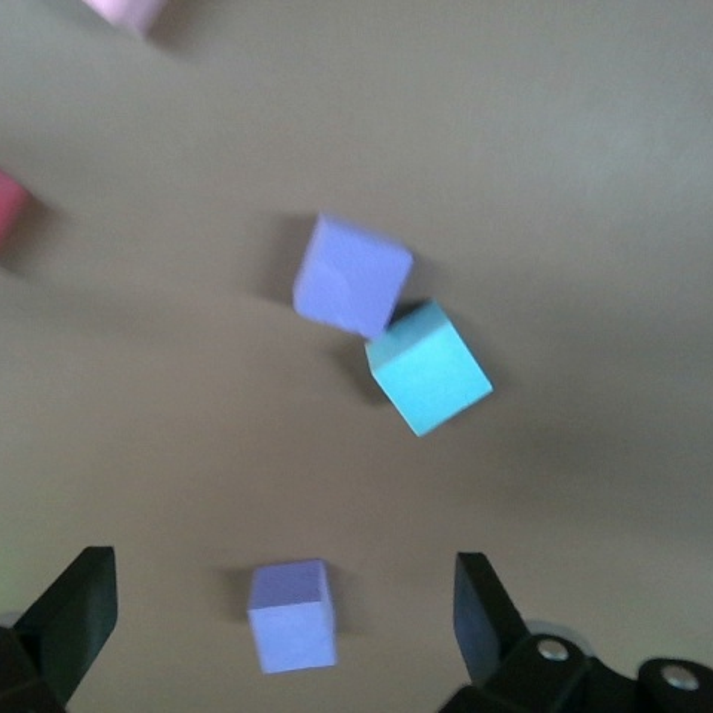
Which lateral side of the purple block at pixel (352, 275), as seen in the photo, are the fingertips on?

Left.

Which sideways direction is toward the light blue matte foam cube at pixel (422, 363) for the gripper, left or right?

Right.

